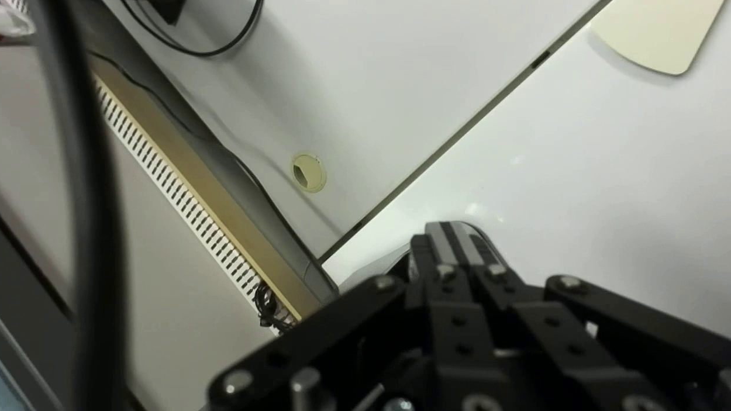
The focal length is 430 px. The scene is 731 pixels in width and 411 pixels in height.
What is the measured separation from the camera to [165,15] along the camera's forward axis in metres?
0.749

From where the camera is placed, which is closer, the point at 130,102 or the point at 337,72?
the point at 337,72

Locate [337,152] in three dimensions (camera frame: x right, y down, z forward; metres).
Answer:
(-0.043, -0.082, 0.665)

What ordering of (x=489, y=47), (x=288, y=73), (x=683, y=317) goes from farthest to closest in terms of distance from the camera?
(x=288, y=73)
(x=489, y=47)
(x=683, y=317)

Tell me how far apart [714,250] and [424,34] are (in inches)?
14.89

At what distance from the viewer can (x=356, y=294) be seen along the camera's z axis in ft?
0.378

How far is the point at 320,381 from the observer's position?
3.45 inches

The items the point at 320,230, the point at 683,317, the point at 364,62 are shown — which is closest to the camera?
the point at 683,317

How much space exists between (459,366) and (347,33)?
578 mm

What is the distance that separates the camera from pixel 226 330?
662mm

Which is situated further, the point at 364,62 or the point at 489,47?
the point at 364,62

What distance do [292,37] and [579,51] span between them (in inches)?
16.81

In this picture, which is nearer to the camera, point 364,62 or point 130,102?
point 364,62

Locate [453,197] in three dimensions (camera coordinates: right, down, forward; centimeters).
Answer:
(9.2, -0.8, 44.5)

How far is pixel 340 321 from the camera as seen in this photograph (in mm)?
104

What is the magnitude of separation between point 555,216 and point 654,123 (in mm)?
110

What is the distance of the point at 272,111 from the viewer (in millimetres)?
709

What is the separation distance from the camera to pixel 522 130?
15.35 inches

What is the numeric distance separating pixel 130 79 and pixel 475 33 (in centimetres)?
60.0

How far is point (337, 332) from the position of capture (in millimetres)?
99

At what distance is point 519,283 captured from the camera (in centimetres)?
12.4

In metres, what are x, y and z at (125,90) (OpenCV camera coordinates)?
(-0.406, -0.195, 0.731)

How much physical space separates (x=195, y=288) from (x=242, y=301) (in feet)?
0.247
